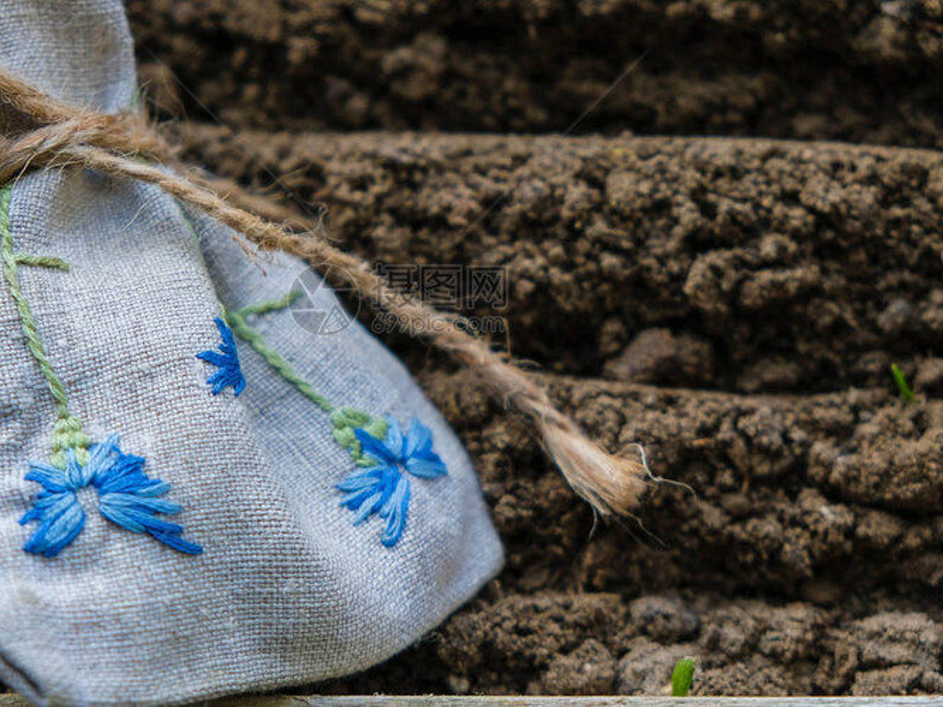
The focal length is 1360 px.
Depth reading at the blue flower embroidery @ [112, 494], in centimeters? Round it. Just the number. 22
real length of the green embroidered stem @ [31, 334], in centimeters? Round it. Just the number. 5
